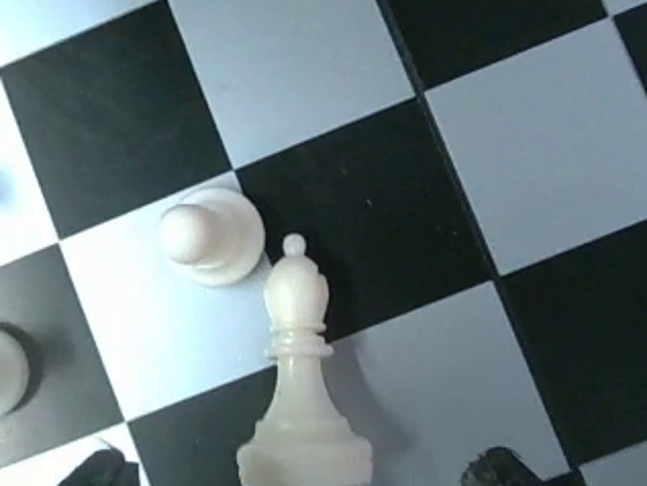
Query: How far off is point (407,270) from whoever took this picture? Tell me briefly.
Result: Its depth is about 12.8 cm.
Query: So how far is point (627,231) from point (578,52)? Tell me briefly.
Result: Roughly 2.9 cm in a straight line.
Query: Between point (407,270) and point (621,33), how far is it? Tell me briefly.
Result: Looks like 5.1 cm.
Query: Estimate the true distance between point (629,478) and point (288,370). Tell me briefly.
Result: I get 5.6 cm.
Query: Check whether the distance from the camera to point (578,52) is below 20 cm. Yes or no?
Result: Yes.
